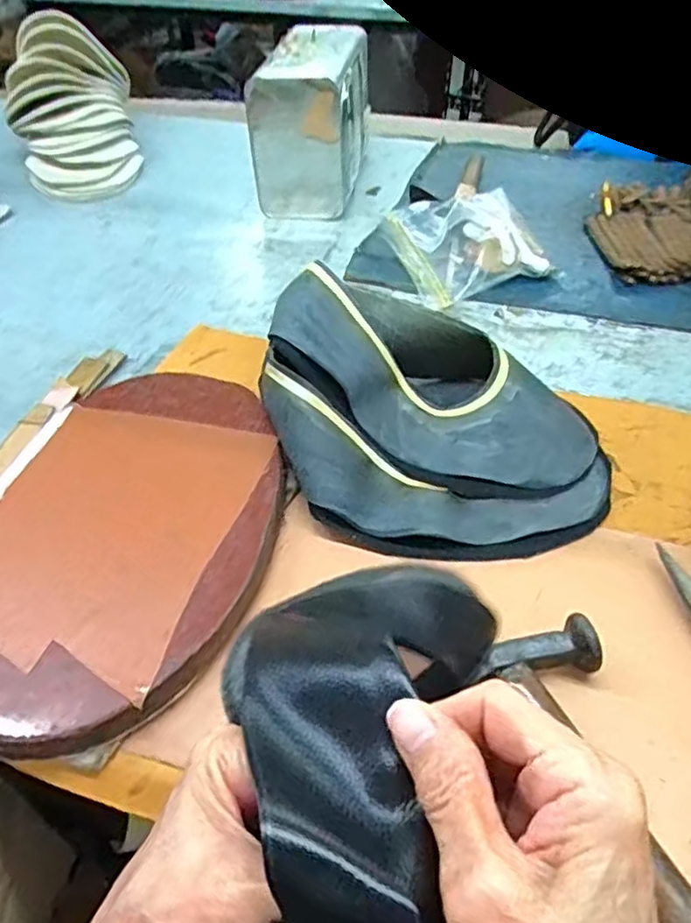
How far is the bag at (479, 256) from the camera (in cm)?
72.0
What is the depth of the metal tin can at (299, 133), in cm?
82.8
